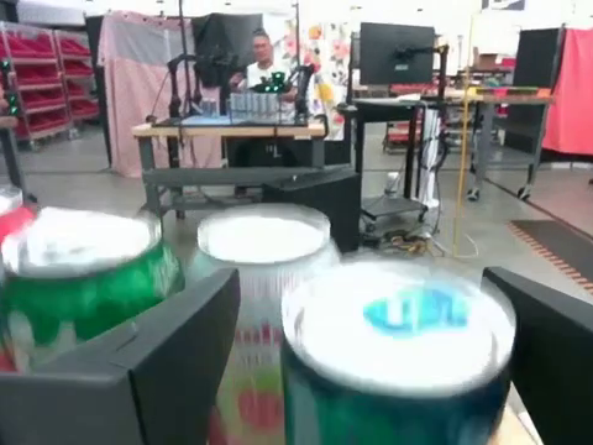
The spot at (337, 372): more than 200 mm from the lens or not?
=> no
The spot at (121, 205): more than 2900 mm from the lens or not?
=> yes
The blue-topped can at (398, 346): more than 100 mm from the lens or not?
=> no
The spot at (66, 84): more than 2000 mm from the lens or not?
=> yes
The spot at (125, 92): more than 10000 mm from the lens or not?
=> no
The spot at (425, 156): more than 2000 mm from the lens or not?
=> yes
